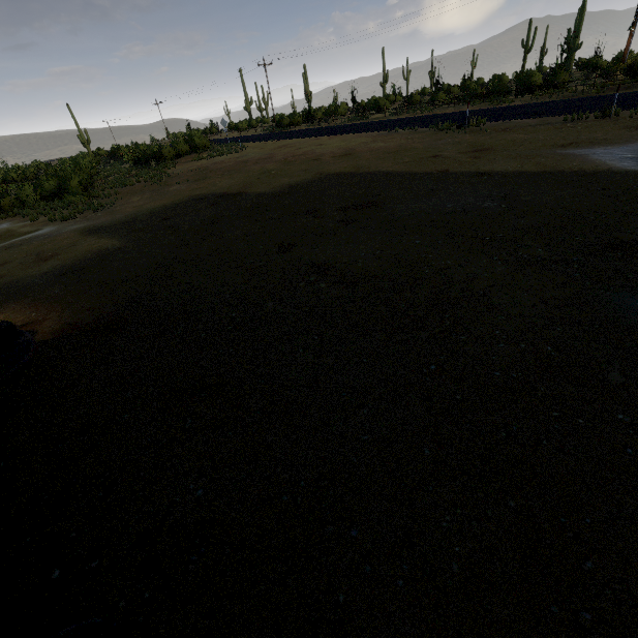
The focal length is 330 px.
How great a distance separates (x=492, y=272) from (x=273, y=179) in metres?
12.8

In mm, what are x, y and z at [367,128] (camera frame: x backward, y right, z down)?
(-25969, 3857, -15074)

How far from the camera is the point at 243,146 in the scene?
30282 mm

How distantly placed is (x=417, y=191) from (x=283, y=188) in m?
5.71

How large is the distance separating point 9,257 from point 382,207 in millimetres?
12510

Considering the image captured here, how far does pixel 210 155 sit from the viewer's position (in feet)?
91.1

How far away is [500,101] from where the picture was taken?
26.5 meters

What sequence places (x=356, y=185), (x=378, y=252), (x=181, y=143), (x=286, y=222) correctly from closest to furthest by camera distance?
1. (x=378, y=252)
2. (x=286, y=222)
3. (x=356, y=185)
4. (x=181, y=143)

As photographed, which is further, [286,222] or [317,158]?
[317,158]

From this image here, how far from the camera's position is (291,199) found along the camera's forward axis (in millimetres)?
11493

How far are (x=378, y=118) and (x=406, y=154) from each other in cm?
2388

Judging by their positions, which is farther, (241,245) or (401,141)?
(401,141)

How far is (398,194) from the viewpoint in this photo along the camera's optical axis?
966 centimetres

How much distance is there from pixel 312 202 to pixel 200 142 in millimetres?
26753

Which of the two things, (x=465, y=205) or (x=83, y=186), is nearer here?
(x=465, y=205)

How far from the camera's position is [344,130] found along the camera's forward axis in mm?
27683

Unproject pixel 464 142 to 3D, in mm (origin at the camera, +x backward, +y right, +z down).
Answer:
(-14922, 6628, -8054)

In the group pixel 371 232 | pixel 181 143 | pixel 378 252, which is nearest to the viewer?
pixel 378 252

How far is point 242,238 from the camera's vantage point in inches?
344

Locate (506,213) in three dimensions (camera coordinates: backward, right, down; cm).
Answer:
(-700, 398, -226)

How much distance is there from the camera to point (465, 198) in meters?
8.34

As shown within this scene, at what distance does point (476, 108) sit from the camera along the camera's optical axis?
2733 centimetres

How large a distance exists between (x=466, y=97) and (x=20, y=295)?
37.3 meters
